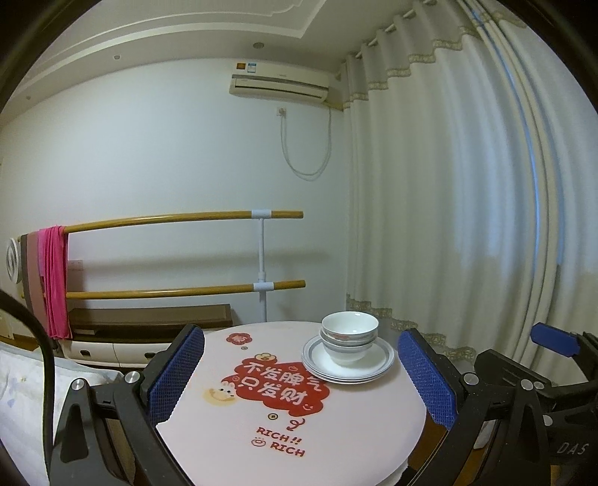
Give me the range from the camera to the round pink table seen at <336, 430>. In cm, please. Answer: 29.8 centimetres
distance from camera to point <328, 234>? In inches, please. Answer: 77.5 inches
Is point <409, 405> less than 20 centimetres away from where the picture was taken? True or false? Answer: false
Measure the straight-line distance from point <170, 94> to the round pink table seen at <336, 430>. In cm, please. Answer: 221.4 centimetres
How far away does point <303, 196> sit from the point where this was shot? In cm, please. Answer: 184.8 centimetres
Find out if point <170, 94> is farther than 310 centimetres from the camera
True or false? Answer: false
